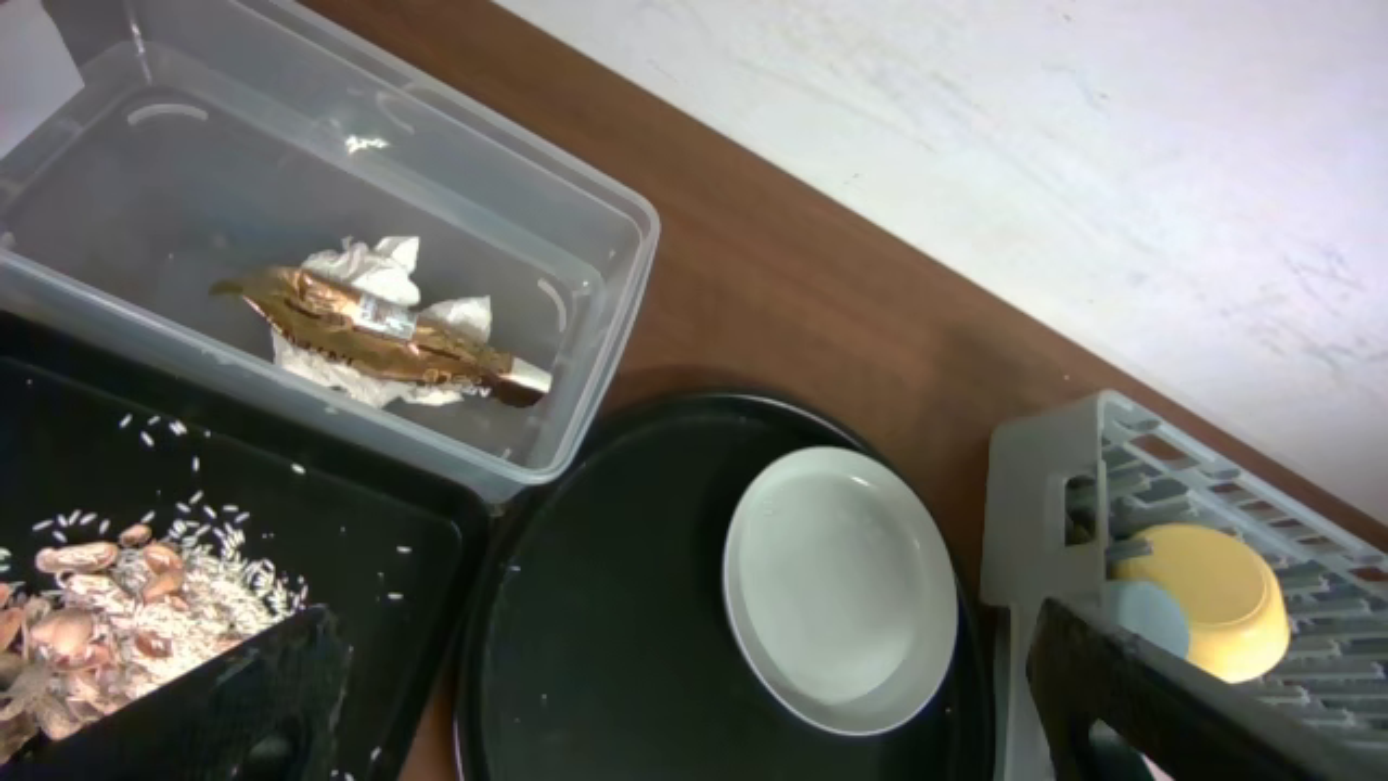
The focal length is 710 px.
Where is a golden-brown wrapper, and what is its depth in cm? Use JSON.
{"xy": [393, 343], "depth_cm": 37.5}
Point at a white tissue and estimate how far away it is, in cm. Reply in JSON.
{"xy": [374, 270], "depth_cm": 38.1}
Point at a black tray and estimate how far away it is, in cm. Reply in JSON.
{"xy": [610, 693], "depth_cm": 40.9}
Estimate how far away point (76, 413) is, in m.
0.340
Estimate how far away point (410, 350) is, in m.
0.378
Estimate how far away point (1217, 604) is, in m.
0.497
